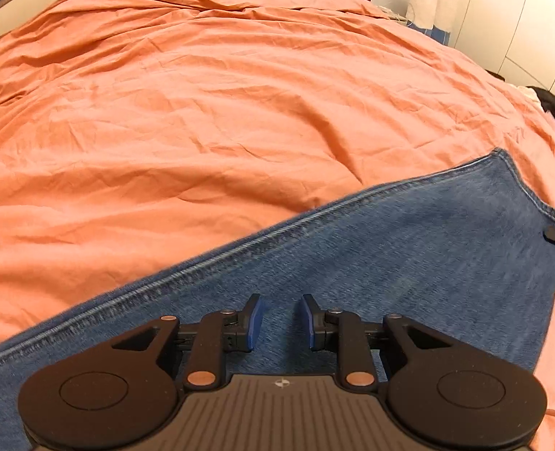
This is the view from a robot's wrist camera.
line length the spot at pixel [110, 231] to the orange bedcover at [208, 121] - 5.4in.
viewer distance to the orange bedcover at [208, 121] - 9.5in.
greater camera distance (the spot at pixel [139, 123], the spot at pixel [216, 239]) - The spot at pixel [139, 123].
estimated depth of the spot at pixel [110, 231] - 6.8in.
